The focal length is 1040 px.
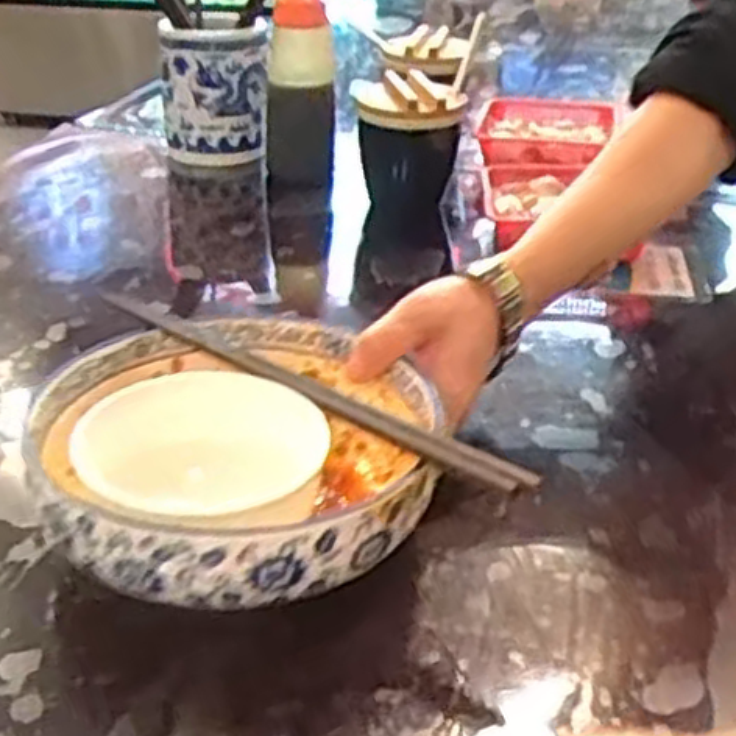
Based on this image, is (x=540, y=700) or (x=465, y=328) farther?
(x=465, y=328)

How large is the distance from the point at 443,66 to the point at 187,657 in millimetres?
649

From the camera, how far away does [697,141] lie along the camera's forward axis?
0.601 metres

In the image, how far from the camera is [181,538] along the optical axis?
0.402 meters

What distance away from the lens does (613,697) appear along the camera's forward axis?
0.422 metres

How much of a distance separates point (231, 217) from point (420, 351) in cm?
49.2

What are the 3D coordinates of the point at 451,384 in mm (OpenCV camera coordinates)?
(44, 9, 548)

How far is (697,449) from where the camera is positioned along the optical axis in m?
0.575

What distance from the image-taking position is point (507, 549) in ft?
1.654

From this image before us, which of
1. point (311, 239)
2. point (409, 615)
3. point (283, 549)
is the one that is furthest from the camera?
point (311, 239)

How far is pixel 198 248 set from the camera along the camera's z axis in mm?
994

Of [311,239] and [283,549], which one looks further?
[311,239]

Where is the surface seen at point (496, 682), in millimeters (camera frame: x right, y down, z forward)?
(53, 129, 426)

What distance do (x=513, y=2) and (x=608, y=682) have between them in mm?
1370

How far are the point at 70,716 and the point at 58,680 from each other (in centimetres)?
1.8

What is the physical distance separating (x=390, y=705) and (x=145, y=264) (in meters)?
0.643

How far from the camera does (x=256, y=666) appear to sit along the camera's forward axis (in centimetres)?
44.2

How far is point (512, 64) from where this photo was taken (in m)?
1.293

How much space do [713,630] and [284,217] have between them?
66.9cm

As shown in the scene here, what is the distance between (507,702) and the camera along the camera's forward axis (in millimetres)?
419

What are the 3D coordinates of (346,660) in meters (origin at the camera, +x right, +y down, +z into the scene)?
(-0.009, 0.127, 0.447)

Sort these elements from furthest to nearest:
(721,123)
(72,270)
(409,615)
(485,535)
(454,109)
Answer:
(72,270)
(454,109)
(721,123)
(485,535)
(409,615)

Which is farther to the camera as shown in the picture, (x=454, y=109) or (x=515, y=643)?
(x=454, y=109)
